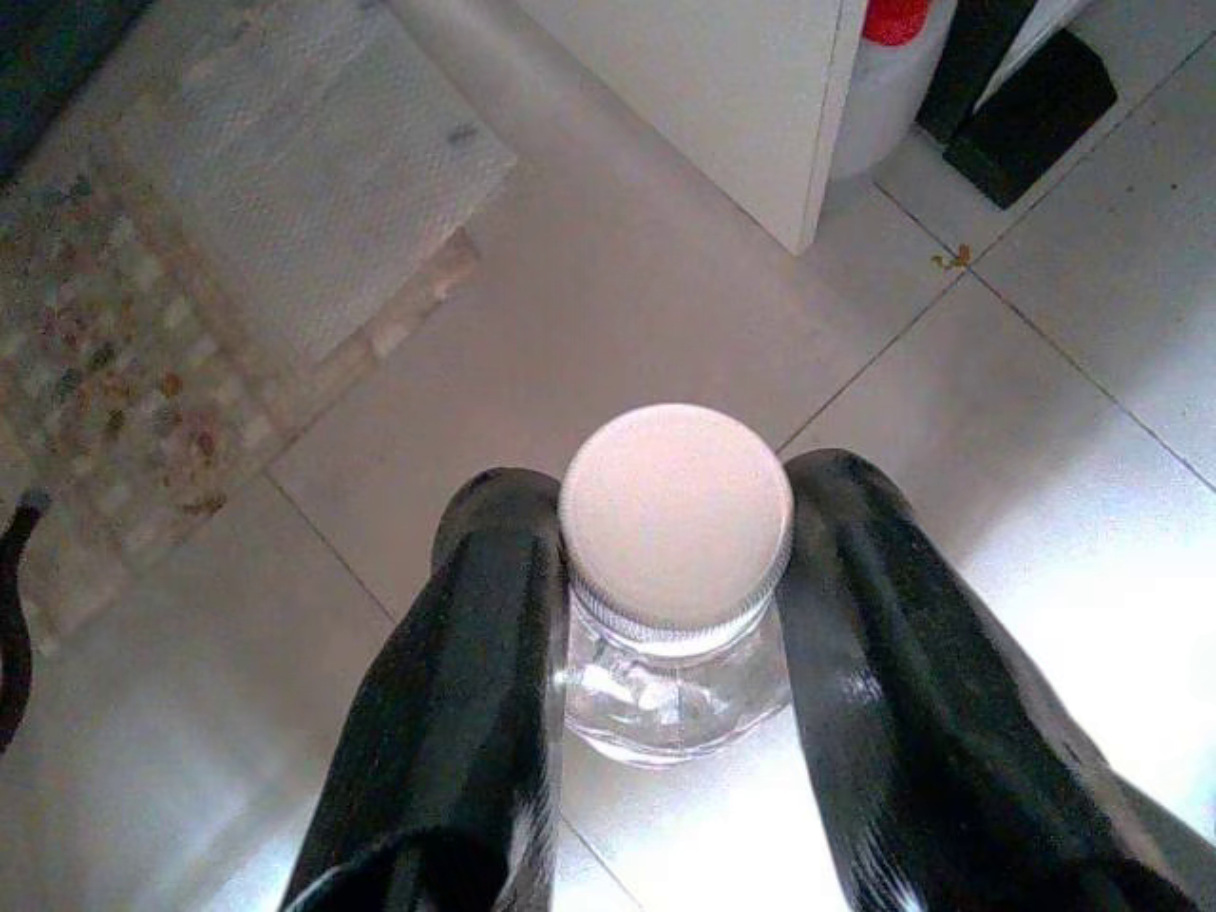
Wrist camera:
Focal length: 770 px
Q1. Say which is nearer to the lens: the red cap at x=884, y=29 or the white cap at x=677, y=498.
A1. the white cap

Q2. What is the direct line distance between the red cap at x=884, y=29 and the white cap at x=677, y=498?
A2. 44cm

